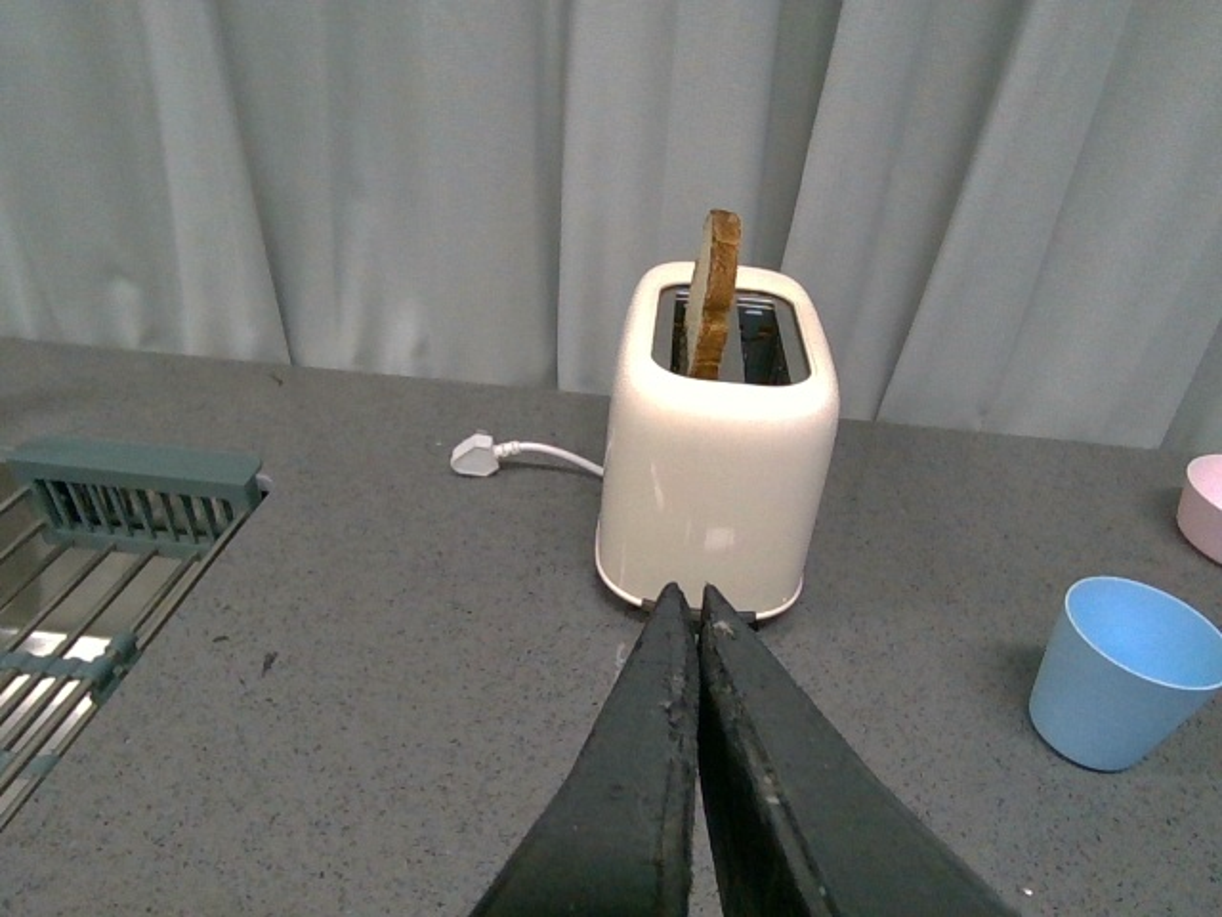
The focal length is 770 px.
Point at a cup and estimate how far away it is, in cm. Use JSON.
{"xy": [1121, 711], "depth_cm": 37.8}
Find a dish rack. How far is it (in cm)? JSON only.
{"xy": [111, 526], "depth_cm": 61.4}
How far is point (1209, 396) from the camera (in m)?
0.695
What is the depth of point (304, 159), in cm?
66.4
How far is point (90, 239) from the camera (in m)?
0.720
